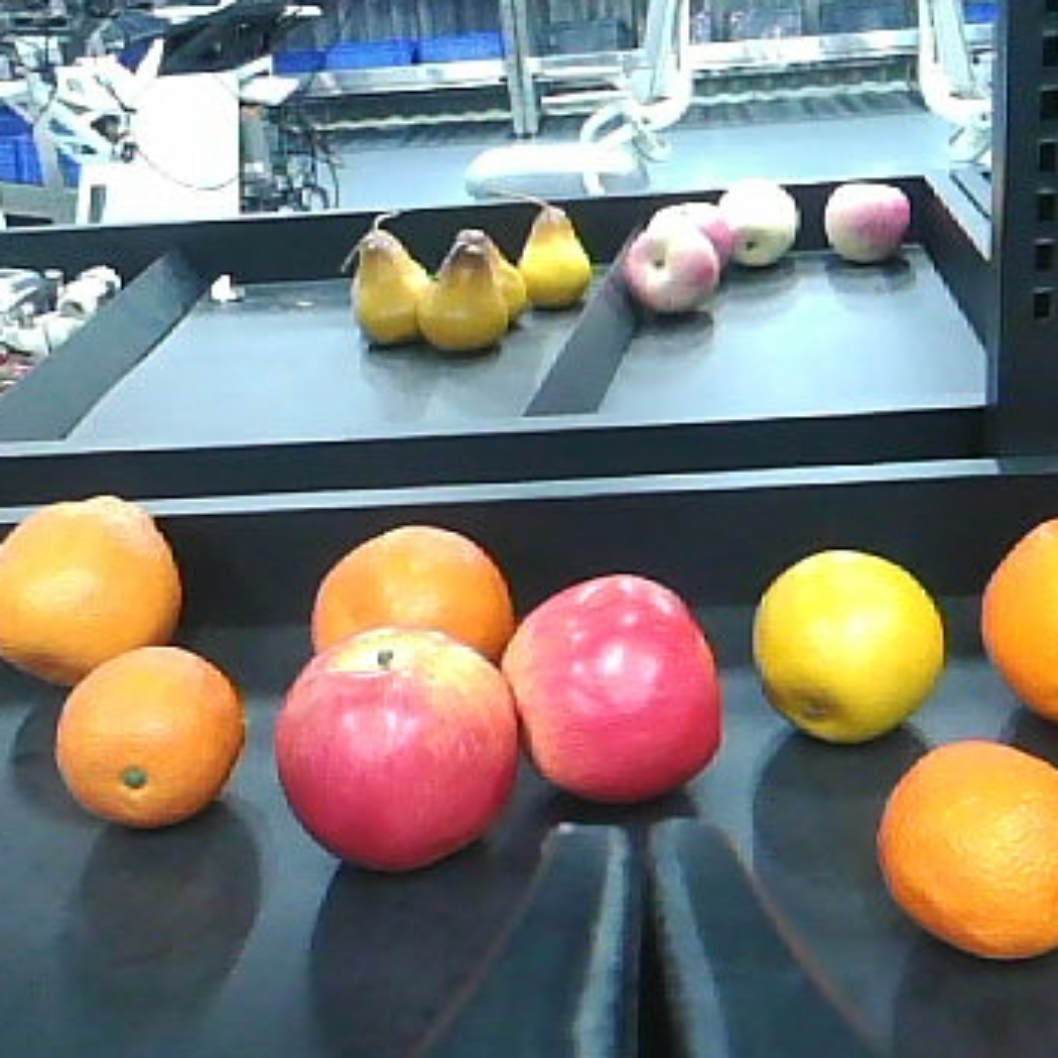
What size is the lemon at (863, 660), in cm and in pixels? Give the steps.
Actual size ≈ 8.4 cm
Endpoints: (778, 575), (915, 712)
Apparent size = √((915 - 778)² + (712 - 575)²) = 194 px
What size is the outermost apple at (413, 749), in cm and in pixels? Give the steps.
Actual size ≈ 9.4 cm
Endpoints: (276, 749), (518, 749)
Apparent size = 518 - 276 = 242 px
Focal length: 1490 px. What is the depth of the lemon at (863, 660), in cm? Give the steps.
Depth = focal length × actual size / apparent size = 1490 × 8.4 / 194 = 64.5 cm
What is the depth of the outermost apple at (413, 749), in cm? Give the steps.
Depth = focal length × actual size / apparent size = 1490 × 9.4 / 242 = 57.9 cm
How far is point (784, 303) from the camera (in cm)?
138.3
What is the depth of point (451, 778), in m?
0.58
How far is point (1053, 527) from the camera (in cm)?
67.1
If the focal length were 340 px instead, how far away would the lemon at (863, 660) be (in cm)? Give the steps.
Depth = focal length × actual size / apparent size = 340 × 8.4 / 194 = 14.7 cm
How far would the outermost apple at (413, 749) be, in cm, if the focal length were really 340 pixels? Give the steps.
Depth = focal length × actual size / apparent size = 340 × 9.4 / 242 = 13.2 cm
